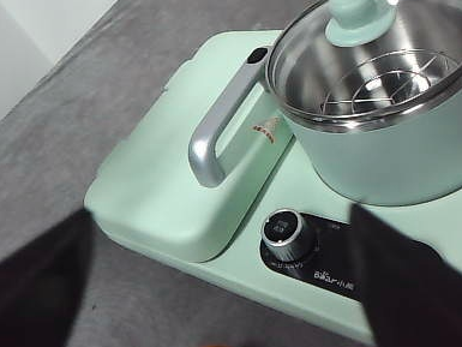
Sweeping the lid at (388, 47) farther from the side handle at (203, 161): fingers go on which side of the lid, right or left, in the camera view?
left
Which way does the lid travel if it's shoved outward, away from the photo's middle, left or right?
right
